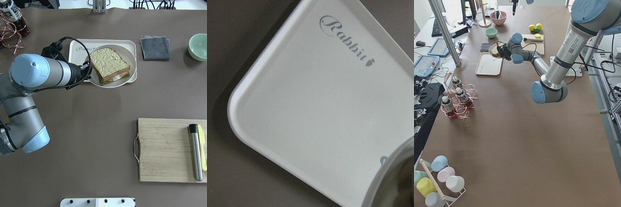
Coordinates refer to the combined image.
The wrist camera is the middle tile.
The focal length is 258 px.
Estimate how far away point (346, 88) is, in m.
0.314
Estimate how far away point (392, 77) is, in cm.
35.8
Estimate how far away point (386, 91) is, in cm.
34.9
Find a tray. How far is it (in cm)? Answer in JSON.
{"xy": [322, 108], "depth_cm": 29.3}
